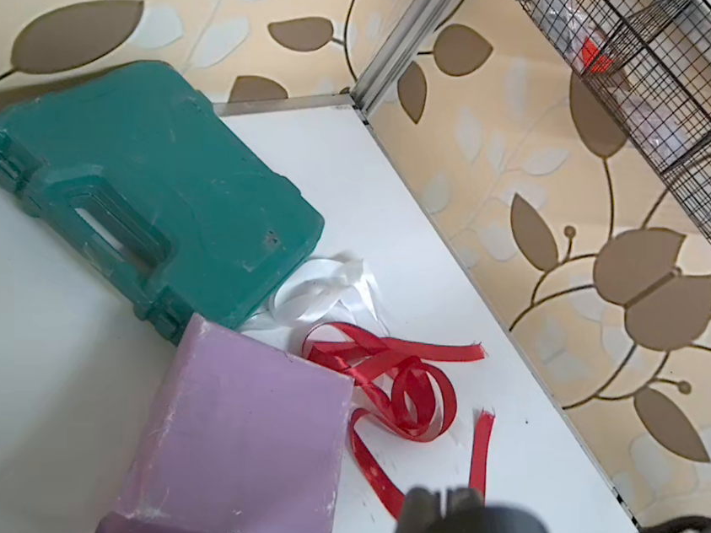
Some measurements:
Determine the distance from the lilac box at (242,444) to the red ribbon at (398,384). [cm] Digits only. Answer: 20.1
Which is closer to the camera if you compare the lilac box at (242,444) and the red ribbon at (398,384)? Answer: lilac box
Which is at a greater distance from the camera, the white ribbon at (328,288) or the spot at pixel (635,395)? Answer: spot at pixel (635,395)
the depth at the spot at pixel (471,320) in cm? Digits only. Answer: 73.3
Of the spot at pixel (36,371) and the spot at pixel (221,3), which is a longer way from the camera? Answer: spot at pixel (221,3)
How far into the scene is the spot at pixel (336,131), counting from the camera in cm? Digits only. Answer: 78.9
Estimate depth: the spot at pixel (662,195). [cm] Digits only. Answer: 64.1
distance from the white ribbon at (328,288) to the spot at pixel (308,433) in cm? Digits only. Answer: 18.8
